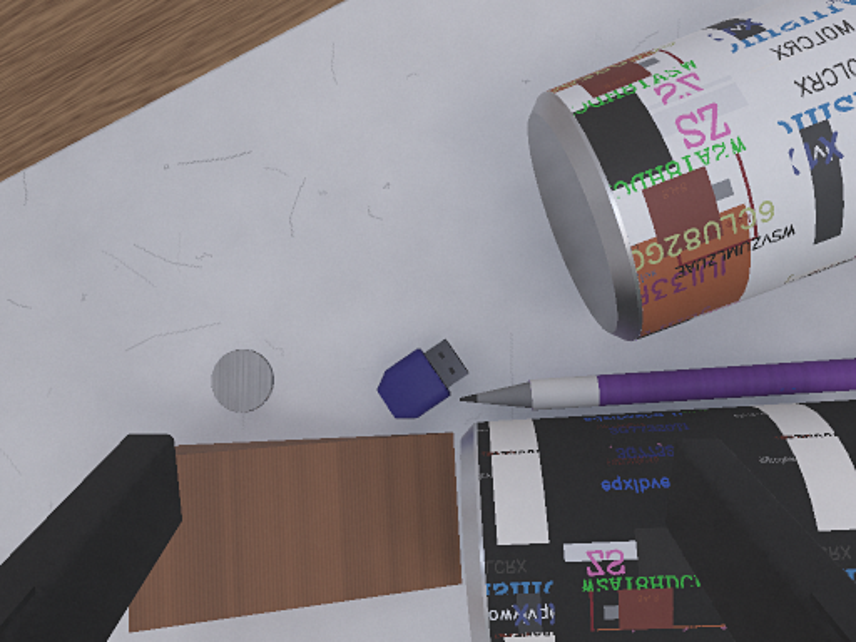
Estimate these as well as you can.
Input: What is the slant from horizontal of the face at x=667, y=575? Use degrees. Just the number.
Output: 3
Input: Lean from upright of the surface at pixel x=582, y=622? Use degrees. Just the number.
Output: 67
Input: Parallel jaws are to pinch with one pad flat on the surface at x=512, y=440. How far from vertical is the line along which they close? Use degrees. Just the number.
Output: 63
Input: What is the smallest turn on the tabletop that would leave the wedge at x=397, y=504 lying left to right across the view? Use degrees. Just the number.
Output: 3
